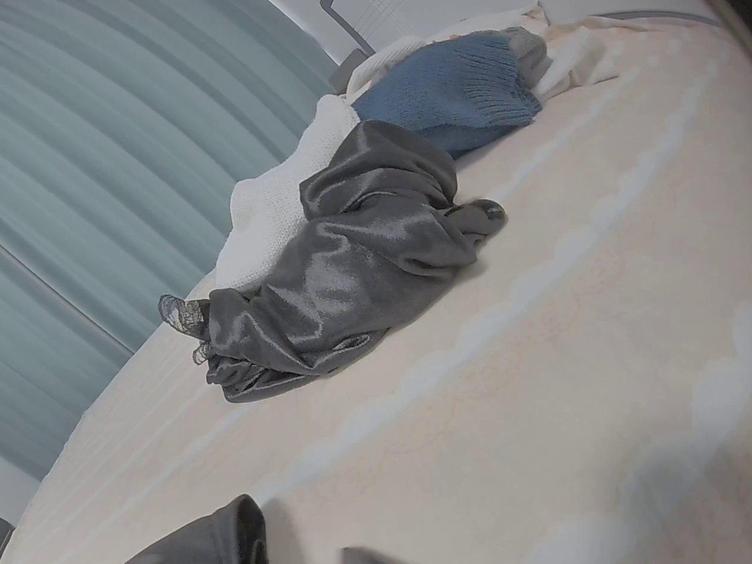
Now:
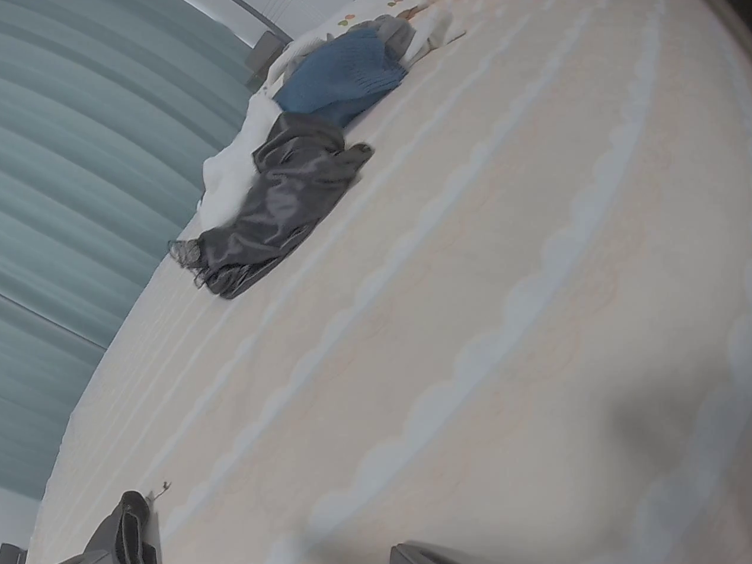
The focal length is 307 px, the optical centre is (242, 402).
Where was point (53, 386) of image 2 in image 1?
[77, 379]
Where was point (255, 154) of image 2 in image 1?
[305, 186]
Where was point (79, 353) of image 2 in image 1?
[108, 353]
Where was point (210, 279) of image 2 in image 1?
[213, 360]
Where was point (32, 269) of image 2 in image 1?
[77, 259]
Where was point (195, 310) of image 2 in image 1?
[192, 388]
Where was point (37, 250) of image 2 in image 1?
[84, 241]
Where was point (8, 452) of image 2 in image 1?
[22, 431]
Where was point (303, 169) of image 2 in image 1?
[385, 231]
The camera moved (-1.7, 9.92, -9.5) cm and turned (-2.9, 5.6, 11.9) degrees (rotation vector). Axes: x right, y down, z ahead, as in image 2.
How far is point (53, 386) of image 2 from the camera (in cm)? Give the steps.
Match in image 1: (77, 379)
Lens distortion: too large to triangulate
Estimated depth ≈ 170.8 cm
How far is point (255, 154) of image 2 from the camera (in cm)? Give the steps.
Match in image 1: (305, 186)
Lens distortion: too large to triangulate
Estimated depth ≈ 23.3 cm
